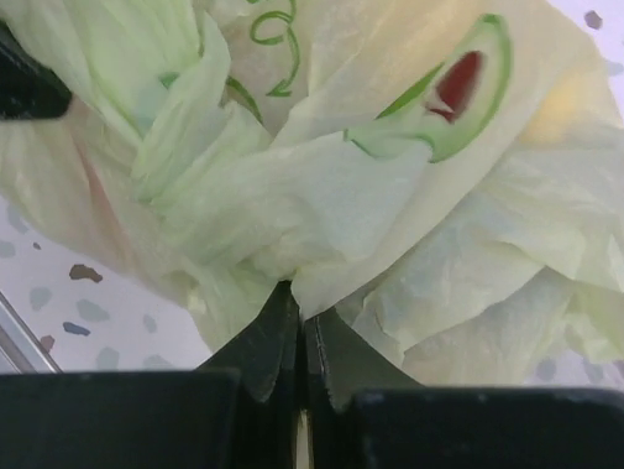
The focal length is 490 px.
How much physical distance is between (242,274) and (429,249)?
54mm

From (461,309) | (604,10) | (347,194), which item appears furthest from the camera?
(604,10)

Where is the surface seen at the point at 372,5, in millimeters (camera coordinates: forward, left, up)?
(149, -19, 70)

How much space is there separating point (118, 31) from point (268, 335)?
9.7 centimetres

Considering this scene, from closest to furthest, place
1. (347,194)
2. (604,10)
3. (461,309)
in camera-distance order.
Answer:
(347,194) → (461,309) → (604,10)

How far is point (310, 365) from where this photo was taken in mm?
84

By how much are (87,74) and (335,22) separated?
0.075m

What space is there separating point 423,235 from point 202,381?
0.101 m

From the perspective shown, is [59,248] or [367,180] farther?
[59,248]

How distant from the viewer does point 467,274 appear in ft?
0.466

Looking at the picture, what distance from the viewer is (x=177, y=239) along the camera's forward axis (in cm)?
13.5

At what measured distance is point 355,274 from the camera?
4.74 inches

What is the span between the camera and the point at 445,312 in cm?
14.2

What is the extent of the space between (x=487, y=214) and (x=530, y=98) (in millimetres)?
34

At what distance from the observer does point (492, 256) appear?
143 mm

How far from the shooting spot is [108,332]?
0.281 m

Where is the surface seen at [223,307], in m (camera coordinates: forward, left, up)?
(0.142, 0.026, -0.021)

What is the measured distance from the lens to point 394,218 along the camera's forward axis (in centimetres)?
12.3

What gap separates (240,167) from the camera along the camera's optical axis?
0.412 ft

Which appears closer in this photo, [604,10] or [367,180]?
[367,180]

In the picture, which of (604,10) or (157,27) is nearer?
(157,27)

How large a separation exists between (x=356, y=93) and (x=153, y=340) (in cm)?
20.2

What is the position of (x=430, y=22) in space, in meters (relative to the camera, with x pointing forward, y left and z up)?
(0.143, -0.035, 0.062)
